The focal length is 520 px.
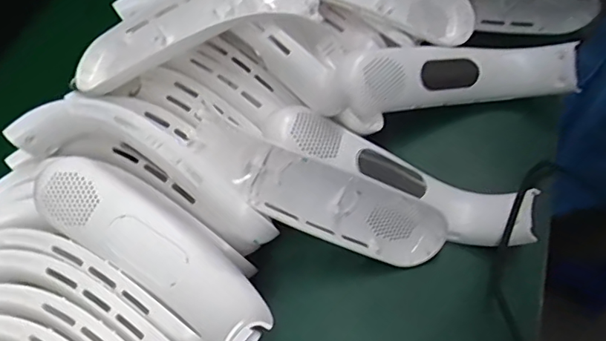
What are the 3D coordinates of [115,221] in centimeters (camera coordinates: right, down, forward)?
(-12.0, 3.3, 33.3)

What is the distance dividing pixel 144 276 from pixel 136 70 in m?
0.18

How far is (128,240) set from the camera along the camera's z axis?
330 mm

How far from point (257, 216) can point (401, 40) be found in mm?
198

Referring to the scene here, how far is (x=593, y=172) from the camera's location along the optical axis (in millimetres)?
713

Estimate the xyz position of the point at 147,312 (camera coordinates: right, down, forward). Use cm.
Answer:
(-9.5, 8.7, 31.9)

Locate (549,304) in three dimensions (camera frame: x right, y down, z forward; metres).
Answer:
(0.470, 0.256, 0.992)

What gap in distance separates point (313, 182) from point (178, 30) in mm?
155

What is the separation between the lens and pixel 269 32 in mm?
364

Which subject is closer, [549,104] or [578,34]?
[549,104]

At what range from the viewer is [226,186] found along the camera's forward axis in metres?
0.35

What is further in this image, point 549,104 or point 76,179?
point 549,104

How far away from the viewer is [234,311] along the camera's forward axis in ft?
0.99

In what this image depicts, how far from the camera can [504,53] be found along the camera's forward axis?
0.45 metres

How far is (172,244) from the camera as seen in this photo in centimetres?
32.4

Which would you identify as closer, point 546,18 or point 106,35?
point 106,35

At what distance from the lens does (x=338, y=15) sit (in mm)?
447

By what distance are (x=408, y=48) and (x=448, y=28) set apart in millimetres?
46

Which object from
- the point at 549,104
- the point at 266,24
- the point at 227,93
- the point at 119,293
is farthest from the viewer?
the point at 549,104

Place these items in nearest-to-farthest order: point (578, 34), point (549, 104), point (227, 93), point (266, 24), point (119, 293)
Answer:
point (119, 293) → point (266, 24) → point (227, 93) → point (549, 104) → point (578, 34)

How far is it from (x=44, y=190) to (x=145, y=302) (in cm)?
10.2

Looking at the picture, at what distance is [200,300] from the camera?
0.31 meters

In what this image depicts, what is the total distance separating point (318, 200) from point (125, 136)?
5.39 inches
